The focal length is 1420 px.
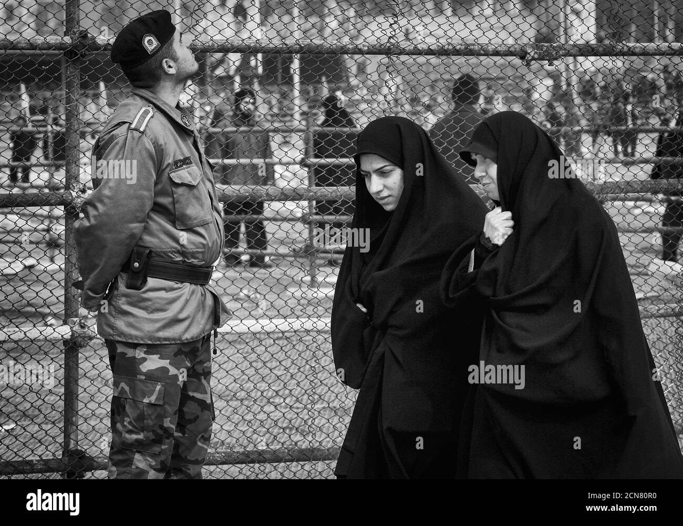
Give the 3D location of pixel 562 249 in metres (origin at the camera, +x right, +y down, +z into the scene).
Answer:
(0.78, -0.05, 4.99)

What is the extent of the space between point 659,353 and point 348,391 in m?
2.38

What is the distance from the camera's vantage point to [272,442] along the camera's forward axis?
880 cm

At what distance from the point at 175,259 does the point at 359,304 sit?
830 mm

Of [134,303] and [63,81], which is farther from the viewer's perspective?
[63,81]

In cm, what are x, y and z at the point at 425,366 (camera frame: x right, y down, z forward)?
(33, 41, 564)

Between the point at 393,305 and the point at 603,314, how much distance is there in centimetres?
103

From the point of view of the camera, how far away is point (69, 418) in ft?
25.0

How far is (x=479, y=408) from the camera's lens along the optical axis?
17.7 ft

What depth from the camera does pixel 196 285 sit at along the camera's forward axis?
5844 mm

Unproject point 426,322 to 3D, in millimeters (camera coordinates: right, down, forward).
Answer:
(335, 234, 5621)

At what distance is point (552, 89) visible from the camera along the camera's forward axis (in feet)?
76.4

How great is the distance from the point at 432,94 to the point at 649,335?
8295mm

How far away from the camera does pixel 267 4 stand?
25.5 ft

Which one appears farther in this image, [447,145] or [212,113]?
[212,113]

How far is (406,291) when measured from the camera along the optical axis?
564 centimetres

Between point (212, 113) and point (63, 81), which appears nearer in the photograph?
point (63, 81)

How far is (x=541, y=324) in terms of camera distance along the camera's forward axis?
5.05 m

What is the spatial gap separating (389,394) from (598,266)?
1.12m

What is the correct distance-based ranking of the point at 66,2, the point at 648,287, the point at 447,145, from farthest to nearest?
1. the point at 648,287
2. the point at 447,145
3. the point at 66,2

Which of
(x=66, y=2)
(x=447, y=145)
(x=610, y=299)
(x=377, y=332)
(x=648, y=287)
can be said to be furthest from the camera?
(x=648, y=287)

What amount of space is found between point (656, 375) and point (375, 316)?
1138 mm

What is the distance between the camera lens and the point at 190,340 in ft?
18.7
